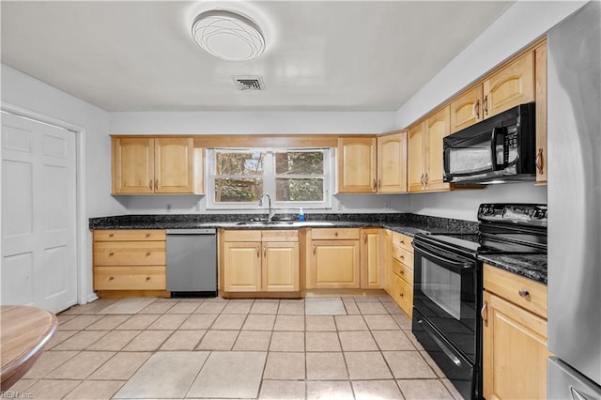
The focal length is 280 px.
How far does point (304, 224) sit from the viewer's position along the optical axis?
11.5 feet

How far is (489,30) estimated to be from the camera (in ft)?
6.28

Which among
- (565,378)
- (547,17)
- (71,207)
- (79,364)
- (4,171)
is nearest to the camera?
(565,378)

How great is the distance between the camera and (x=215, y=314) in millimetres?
3004

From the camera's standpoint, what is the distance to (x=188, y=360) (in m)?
2.13

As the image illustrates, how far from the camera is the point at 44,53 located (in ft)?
7.46

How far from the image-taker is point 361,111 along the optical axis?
12.6ft

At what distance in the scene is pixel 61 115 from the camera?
10.0 ft

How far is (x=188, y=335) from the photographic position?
252cm

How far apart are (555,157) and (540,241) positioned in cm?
106

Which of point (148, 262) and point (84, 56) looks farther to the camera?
point (148, 262)

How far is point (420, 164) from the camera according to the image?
3051 millimetres

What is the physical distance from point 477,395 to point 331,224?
2.13 meters

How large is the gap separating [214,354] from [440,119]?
2.79 meters

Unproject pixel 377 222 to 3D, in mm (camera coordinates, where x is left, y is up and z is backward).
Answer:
(-1054, -304, -3910)

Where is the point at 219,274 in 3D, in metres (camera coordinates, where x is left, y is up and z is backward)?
(1.00, -0.92, -3.48)

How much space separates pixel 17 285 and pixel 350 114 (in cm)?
403

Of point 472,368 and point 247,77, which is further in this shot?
point 247,77

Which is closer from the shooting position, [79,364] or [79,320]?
[79,364]

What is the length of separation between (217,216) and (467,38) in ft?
11.1

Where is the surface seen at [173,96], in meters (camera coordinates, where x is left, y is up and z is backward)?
(1.45, 1.18, -3.24)

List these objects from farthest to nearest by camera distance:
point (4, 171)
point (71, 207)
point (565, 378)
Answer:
point (71, 207) → point (4, 171) → point (565, 378)

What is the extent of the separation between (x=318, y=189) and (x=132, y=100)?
2.59 metres
